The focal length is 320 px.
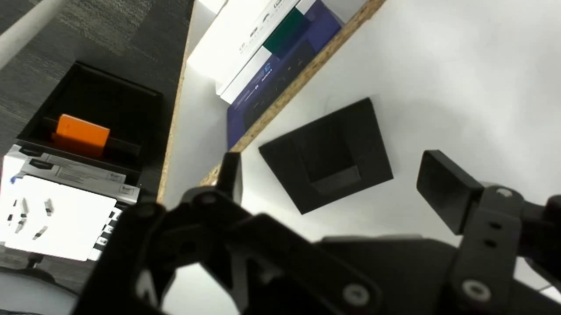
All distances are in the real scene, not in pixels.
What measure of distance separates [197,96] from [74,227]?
679 mm

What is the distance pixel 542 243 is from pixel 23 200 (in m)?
0.98

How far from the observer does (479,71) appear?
18.0 cm

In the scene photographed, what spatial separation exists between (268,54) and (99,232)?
727 millimetres

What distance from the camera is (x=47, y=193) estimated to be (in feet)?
2.52

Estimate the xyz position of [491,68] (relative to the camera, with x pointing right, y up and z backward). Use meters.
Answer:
(0.117, 0.051, -0.179)

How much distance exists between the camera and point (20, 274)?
1190mm

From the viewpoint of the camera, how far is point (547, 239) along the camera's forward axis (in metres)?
0.10

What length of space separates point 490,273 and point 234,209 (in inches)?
2.75

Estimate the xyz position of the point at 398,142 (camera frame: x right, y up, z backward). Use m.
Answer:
(0.073, 0.010, -0.199)

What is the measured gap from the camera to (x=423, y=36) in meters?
0.17

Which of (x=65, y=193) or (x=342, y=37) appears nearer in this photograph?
(x=342, y=37)

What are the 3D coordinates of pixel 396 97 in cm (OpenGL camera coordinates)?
(6.6, 3.5, -18.4)

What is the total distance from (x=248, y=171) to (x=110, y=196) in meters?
0.73

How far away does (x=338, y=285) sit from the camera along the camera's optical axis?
70mm

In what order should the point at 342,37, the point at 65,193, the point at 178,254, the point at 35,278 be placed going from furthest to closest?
the point at 35,278 > the point at 65,193 > the point at 342,37 > the point at 178,254

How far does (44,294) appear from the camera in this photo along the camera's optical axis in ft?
3.98

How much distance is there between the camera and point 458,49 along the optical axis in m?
0.17

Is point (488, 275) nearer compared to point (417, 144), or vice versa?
point (488, 275)

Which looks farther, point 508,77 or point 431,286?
point 508,77

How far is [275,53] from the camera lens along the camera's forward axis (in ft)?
1.36

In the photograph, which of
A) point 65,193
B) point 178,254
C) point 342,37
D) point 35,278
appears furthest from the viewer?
point 35,278

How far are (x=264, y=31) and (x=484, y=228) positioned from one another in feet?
1.28
